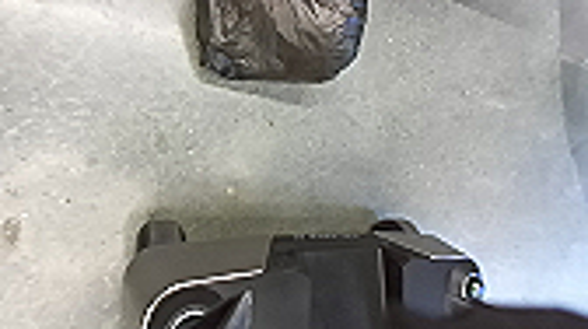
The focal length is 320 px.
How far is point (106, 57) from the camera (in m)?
0.582
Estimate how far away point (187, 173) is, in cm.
65.9
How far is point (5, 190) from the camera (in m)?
0.532
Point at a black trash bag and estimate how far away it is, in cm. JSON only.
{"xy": [285, 40], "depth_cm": 57.5}
